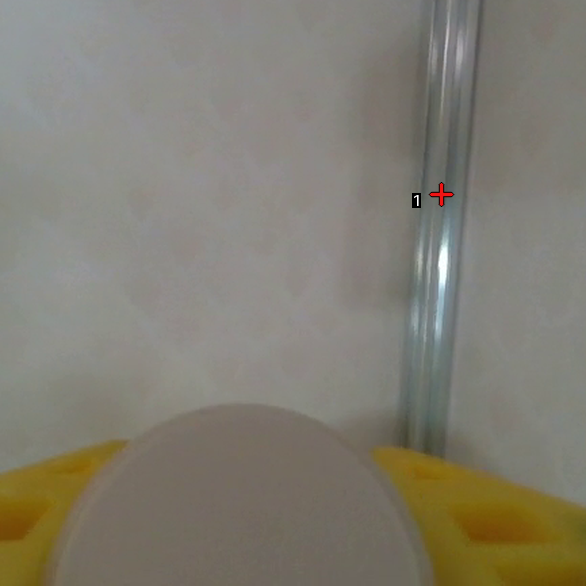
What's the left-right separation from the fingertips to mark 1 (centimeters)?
15.8 centimeters right, more or less.
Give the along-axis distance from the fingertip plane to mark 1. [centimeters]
36.4 centimeters forward.
